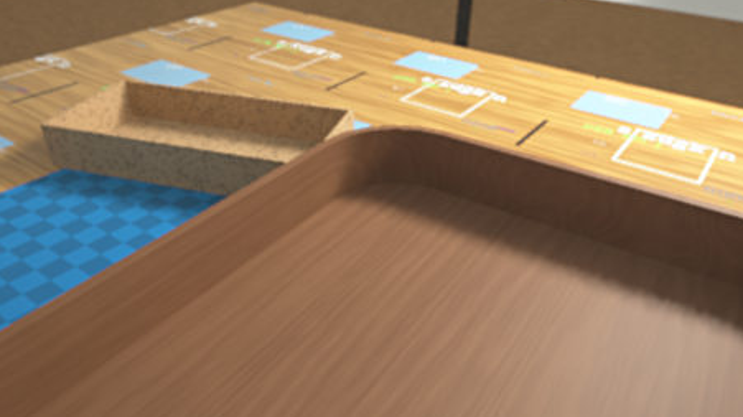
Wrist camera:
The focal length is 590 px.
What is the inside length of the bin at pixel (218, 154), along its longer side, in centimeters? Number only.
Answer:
16
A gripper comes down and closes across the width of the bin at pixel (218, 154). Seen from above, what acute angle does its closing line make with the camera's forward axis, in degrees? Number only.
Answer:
16
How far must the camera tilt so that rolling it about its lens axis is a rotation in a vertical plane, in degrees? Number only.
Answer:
32
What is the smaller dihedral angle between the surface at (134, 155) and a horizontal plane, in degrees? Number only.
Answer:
90
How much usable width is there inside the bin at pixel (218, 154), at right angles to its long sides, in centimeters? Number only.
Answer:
7
